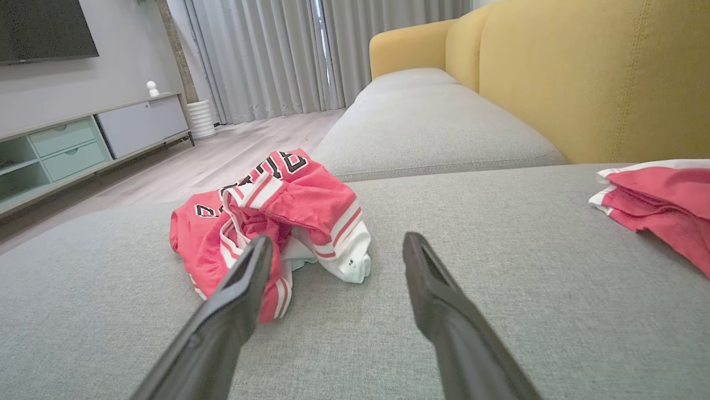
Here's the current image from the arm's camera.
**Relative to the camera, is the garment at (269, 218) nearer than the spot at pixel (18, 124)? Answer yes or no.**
Yes

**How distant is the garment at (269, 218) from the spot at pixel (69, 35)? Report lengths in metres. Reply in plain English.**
The spot at pixel (69, 35) and the garment at (269, 218) are 2.995 metres apart.

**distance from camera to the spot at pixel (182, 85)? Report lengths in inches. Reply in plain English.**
From where the picture was taken, the spot at pixel (182, 85) is about 136.6 inches away.

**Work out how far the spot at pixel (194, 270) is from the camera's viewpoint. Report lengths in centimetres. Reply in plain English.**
Measured from the camera, the spot at pixel (194, 270) is 24.4 centimetres away.

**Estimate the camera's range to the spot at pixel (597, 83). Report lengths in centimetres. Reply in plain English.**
The spot at pixel (597, 83) is at a depth of 58.8 centimetres.

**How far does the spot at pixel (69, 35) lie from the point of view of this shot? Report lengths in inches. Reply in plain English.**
The z-distance from the camera to the spot at pixel (69, 35) is 85.4 inches.

